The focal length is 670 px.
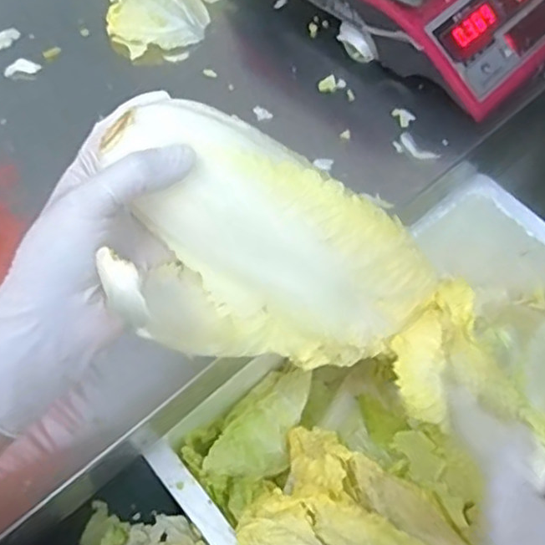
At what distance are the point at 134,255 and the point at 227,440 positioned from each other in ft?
0.81

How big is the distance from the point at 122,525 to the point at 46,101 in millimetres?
380

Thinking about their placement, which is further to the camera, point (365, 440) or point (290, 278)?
point (365, 440)

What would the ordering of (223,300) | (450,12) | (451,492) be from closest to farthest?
(223,300) < (451,492) < (450,12)

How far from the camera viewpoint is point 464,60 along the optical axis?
553 millimetres

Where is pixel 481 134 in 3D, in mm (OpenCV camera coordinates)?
(187, -123, 587)

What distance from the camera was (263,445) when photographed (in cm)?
53.7

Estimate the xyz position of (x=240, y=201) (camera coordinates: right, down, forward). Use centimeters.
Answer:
(-1.7, -3.7, 34.8)

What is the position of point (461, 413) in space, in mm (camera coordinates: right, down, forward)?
(127, 94, 443)

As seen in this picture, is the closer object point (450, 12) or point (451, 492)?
point (451, 492)

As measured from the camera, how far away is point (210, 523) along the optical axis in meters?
0.50

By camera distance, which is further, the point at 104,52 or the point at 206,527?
the point at 104,52

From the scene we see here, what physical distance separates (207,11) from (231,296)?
0.41m

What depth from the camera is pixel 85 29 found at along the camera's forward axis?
26.36 inches

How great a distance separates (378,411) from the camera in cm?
53.2

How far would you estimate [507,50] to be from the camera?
572 mm

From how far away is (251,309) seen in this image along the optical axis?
368mm

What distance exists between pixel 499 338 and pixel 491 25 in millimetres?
274

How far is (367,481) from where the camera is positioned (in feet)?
1.59

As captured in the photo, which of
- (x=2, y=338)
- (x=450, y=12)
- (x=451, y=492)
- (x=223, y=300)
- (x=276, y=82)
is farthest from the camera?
(x=276, y=82)

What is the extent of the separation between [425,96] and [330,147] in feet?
0.36

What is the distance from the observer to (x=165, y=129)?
34.0 cm

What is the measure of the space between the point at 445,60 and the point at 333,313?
283 mm
